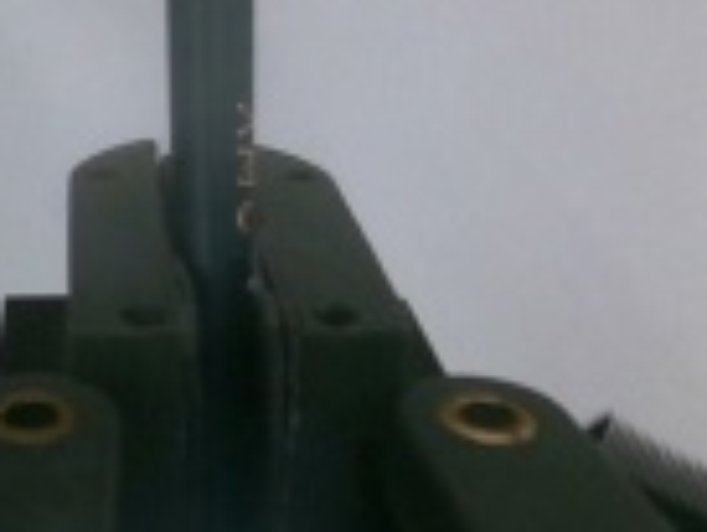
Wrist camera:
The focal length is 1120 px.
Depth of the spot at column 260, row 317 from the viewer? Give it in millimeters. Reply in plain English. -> Maybe 86 millimeters.
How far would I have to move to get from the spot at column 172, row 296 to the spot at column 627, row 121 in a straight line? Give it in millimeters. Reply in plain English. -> Best guess: 157 millimeters.
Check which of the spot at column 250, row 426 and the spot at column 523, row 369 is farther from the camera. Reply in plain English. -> The spot at column 523, row 369 is farther.
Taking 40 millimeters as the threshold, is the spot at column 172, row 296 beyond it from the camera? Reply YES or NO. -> YES
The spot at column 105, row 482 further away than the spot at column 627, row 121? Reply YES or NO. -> NO
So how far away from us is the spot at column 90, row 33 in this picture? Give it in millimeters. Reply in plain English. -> Around 230 millimeters.
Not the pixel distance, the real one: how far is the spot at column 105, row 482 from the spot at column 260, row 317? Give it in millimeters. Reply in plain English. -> Somewhere around 23 millimeters.
